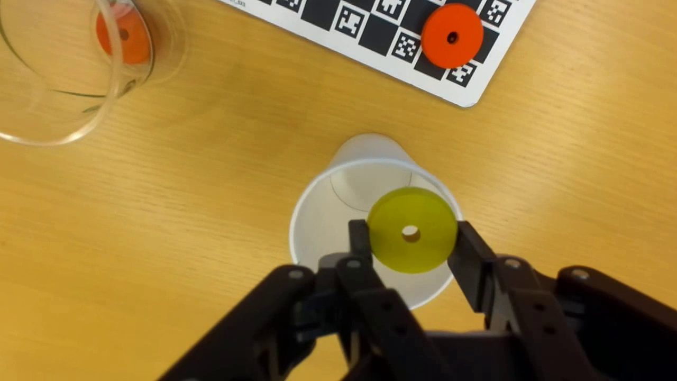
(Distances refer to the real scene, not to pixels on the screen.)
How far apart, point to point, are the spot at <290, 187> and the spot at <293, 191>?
0.4 centimetres

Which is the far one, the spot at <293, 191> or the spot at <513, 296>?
the spot at <293, 191>

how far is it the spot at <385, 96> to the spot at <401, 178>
6.1 centimetres

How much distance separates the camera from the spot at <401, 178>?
28.9 centimetres

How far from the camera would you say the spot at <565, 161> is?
28.6 centimetres

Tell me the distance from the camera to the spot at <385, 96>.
27.3 centimetres

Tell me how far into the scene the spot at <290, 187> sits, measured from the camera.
30.3 centimetres

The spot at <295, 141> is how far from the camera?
28.8 centimetres

